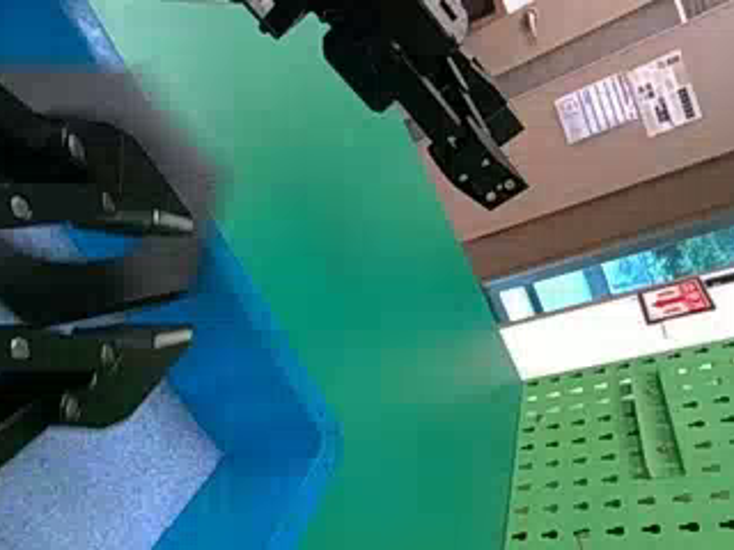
Estimate the distance from the camera to pixel (299, 294). I need it in feet.
1.7 feet
Measure pixel (388, 454) to pixel (574, 182), straight line. I need it in feet.
6.8 feet
How much is the distance from pixel (553, 115) to pixel (560, 255)? I need it in feet.
2.3 feet
